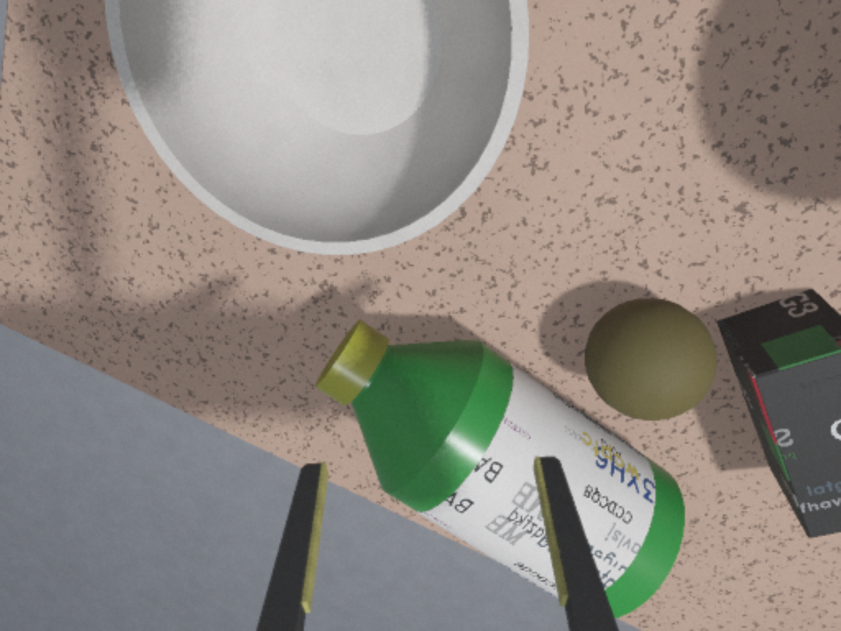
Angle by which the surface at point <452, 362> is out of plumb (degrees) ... 6
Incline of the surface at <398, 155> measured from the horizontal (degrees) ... 49
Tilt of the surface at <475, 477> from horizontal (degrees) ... 20
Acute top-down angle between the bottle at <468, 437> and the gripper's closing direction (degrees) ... 37
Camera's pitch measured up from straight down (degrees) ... 30
